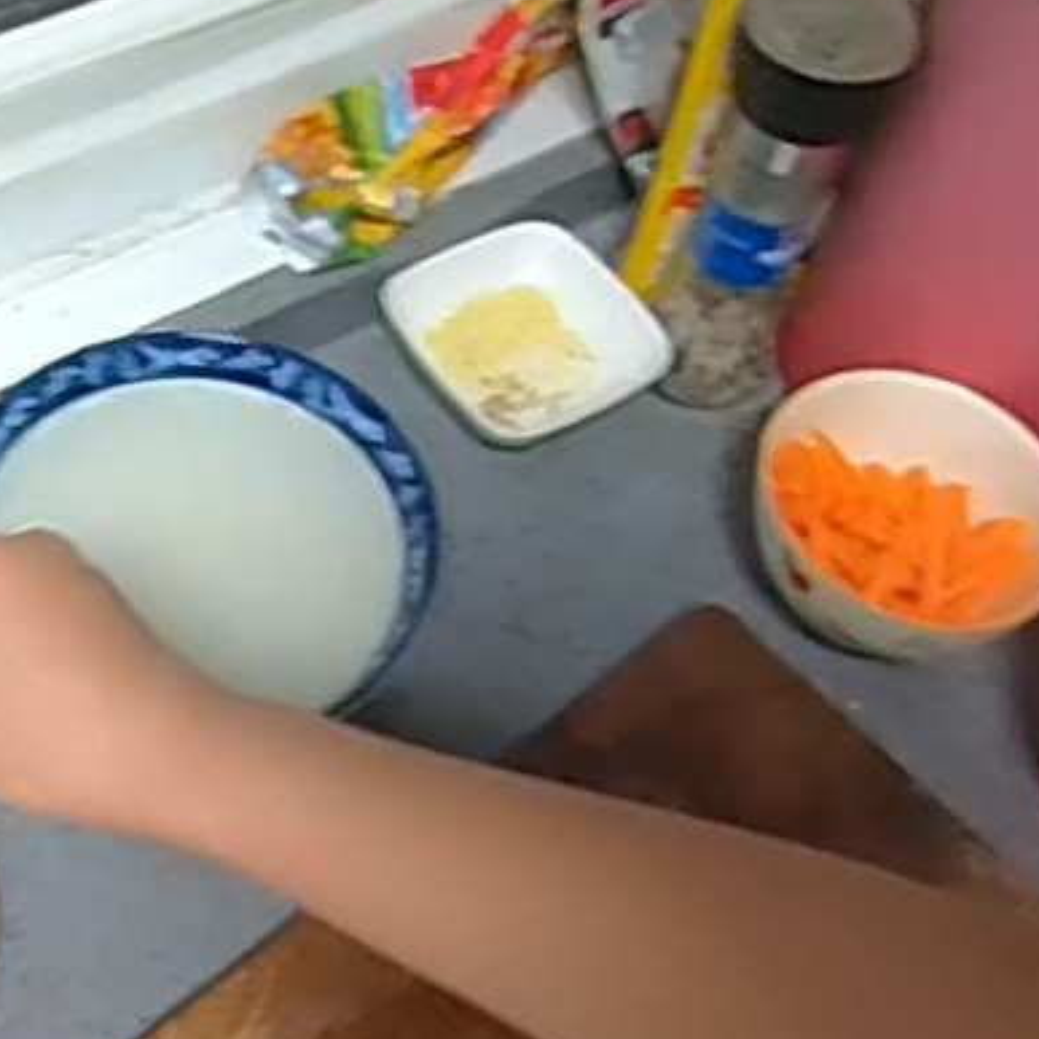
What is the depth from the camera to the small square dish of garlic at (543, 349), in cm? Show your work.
Opposite edges: (426, 380), (623, 280)
Real size across the view ≈ 9.5 cm
Size in the image = √((623 − 426)² + (380 − 280)²) = 221 px
Focal length ≈ 1630 px
Distance from the camera = focal length × real size / size in the image = 1630 × 9.5 / 221 = 70.1 cm
